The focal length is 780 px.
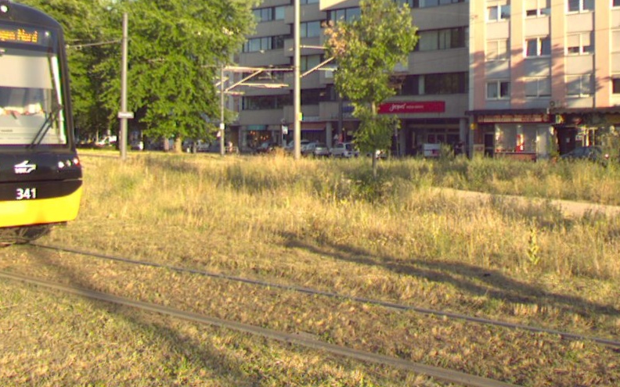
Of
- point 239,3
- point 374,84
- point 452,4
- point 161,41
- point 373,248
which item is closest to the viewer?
point 373,248

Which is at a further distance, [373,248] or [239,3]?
[239,3]

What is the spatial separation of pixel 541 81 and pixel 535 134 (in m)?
3.85

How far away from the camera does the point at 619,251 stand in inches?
426

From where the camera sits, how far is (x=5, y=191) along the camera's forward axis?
35.0 ft

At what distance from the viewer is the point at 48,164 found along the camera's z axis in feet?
36.9

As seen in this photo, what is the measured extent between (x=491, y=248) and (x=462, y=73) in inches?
2308

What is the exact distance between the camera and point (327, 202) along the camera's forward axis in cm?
1769

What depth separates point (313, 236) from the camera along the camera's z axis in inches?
474

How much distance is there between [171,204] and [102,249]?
7089mm

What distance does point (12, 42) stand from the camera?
1137 centimetres

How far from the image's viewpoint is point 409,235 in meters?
12.4

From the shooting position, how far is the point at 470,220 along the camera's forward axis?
1313cm

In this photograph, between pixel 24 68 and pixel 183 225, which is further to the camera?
pixel 183 225

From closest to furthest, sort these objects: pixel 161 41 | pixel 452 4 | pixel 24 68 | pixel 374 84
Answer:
1. pixel 24 68
2. pixel 374 84
3. pixel 161 41
4. pixel 452 4

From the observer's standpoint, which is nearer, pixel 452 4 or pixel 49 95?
pixel 49 95

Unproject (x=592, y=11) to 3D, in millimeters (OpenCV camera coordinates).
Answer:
(19927, -12469, 53800)

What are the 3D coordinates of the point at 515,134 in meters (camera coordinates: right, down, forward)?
(15.53, -4.30, 58.63)

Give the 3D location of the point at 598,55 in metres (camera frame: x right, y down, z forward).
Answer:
(20.16, -9.40, 53.60)

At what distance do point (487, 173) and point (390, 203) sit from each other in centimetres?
959

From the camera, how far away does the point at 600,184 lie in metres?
19.6

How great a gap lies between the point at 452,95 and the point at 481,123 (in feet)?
30.4

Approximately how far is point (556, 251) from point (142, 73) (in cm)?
5250
